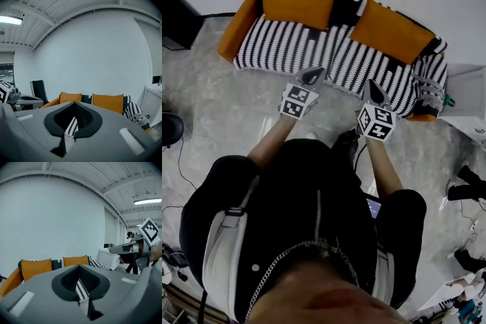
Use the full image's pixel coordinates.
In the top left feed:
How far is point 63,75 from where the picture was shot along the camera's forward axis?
113.5cm

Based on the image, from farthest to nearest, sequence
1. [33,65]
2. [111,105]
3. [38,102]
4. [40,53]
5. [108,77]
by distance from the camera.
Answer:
[33,65] > [40,53] > [108,77] > [111,105] > [38,102]

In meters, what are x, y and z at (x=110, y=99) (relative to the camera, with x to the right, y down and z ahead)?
(0.474, 0.294, 0.675)

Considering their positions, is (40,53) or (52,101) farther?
(40,53)

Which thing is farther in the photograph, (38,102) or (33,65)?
(33,65)

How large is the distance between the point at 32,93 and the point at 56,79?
4.199ft

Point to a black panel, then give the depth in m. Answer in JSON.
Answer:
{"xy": [40, 90], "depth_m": 1.441}

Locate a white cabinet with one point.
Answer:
(159, 101)

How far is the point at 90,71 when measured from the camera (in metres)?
0.880

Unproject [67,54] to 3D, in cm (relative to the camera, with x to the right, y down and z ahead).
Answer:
(-29.7, -62.9, 100.1)

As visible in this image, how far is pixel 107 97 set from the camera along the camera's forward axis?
0.714m

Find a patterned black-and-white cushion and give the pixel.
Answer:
(136, 116)

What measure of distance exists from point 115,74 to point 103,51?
0.459m

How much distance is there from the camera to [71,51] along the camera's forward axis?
95.5cm

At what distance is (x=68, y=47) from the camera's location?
0.971m

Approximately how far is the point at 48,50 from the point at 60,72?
100.5 centimetres

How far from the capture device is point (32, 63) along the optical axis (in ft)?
5.279

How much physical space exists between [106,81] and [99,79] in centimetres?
13.4

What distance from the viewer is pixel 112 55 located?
69.7cm

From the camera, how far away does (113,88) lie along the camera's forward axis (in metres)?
0.769
